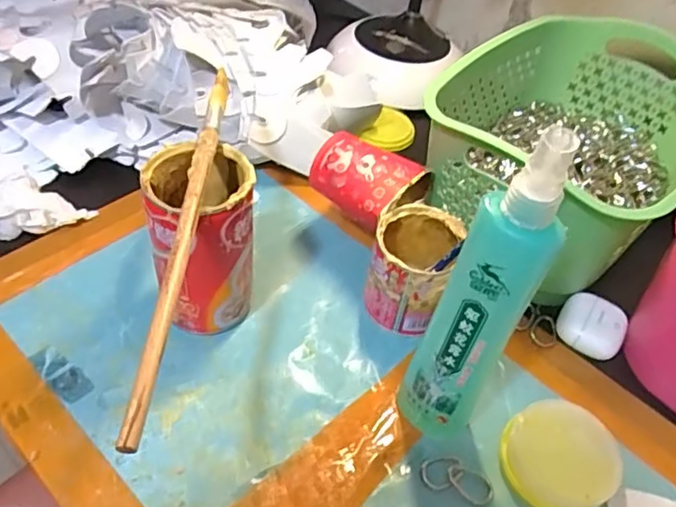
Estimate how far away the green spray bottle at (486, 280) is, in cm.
30.8
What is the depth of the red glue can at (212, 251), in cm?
39.8
